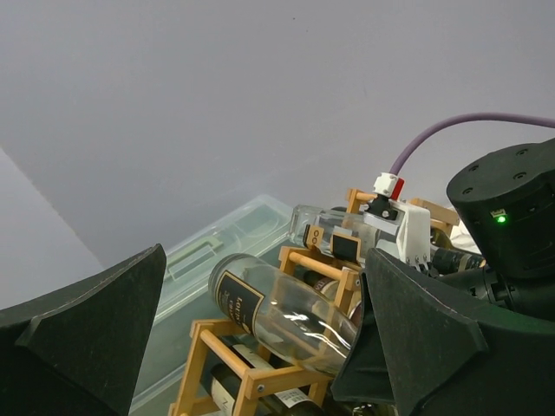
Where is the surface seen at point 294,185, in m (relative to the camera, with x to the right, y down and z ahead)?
(0.030, -0.058, 0.731)

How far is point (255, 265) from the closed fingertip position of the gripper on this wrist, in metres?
0.274

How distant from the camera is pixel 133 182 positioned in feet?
2.224

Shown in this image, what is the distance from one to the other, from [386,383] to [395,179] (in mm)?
161

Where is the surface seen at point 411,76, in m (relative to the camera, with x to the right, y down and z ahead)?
(0.258, -0.266, 0.663)

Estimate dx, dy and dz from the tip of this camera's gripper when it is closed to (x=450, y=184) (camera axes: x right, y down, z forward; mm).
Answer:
(116, -37, 68)

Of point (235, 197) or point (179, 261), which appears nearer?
point (179, 261)

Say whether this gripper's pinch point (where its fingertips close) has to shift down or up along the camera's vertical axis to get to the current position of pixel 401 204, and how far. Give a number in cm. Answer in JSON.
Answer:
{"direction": "up", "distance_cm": 2.5}

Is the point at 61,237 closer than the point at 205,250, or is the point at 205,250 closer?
the point at 205,250

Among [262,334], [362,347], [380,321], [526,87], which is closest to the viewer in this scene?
[380,321]

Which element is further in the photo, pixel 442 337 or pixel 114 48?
pixel 114 48

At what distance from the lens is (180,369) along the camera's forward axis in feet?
1.708

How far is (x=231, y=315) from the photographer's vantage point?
39.3 cm

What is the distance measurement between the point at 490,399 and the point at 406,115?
0.709 metres

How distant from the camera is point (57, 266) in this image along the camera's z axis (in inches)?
24.07

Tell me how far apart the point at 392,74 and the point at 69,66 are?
22.99 inches

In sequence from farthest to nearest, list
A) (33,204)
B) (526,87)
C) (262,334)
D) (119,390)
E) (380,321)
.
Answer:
1. (526,87)
2. (33,204)
3. (262,334)
4. (380,321)
5. (119,390)

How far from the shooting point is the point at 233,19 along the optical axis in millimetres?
581

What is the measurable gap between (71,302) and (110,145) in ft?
2.084

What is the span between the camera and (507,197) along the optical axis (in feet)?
0.588

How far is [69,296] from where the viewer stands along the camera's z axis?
9.0 centimetres

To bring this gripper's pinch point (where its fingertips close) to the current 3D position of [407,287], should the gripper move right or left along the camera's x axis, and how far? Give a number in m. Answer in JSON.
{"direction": "right", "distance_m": 0.045}

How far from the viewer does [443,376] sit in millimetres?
79

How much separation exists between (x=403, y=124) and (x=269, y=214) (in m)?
0.341

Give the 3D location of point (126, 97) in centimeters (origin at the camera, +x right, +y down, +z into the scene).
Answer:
(-27.8, -20.7, 60.9)

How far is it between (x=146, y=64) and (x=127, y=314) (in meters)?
0.591

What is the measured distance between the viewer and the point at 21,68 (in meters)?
0.566
